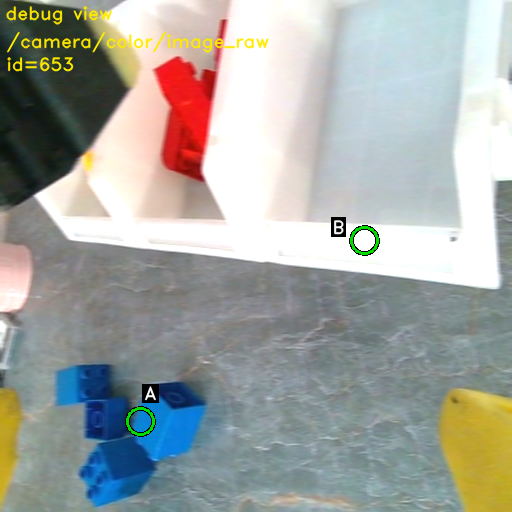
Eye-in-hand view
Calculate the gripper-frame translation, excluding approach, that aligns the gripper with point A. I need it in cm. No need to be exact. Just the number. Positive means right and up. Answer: [-6, -16]
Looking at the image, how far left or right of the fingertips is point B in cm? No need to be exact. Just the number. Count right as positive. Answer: 6
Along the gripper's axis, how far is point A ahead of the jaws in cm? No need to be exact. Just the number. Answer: 14
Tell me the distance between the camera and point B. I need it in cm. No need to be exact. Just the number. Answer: 19
